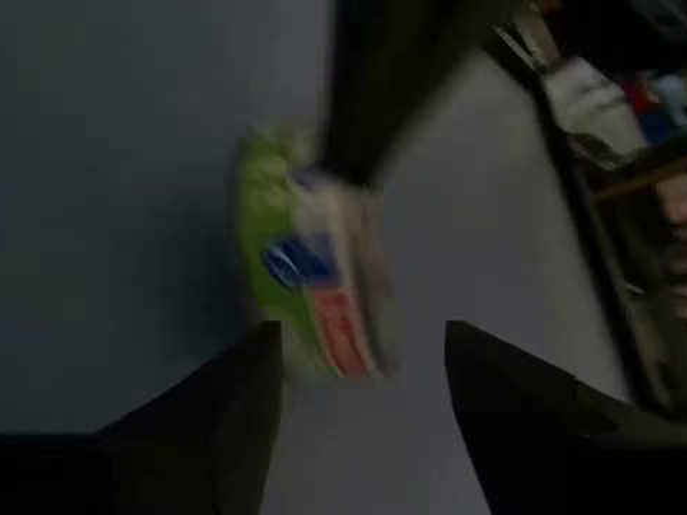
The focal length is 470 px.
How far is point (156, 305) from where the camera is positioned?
0.474 ft

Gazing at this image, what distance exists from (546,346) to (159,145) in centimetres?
29.8

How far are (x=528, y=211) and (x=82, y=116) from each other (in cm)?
37.4

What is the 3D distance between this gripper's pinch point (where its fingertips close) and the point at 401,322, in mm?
126

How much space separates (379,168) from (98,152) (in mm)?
99

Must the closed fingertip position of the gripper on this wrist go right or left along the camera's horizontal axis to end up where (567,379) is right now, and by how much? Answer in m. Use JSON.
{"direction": "right", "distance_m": 0.031}

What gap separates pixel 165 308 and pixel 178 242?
0.081ft

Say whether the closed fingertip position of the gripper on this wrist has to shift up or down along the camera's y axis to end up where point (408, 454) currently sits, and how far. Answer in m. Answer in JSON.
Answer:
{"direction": "down", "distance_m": 0.066}

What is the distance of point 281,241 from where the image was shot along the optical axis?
0.405 feet

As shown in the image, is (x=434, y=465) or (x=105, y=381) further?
(x=434, y=465)

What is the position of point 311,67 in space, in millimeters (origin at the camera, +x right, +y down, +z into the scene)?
(-18, -106, 260)

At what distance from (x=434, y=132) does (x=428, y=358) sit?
0.590ft

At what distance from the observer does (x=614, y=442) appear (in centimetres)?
5.7

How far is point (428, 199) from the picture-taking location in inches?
11.84

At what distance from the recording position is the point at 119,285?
0.138m

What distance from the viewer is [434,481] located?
0.678 feet

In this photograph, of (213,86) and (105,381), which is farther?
(213,86)

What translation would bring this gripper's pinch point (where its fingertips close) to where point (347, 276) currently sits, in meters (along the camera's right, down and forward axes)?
(-0.004, -0.014, 0.009)

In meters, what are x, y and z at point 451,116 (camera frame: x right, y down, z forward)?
(0.087, -0.114, 0.381)

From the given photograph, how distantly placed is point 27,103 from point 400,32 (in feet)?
0.384

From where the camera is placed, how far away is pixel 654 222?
257.6 centimetres

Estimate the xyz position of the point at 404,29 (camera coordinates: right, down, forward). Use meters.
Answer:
(0.012, -0.047, 0.096)

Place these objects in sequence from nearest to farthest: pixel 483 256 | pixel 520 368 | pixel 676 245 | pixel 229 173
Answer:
1. pixel 520 368
2. pixel 229 173
3. pixel 483 256
4. pixel 676 245

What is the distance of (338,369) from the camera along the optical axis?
0.133 m

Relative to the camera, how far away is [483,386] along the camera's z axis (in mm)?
85

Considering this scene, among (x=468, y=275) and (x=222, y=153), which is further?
(x=468, y=275)

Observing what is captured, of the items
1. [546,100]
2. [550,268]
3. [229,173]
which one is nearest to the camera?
[229,173]
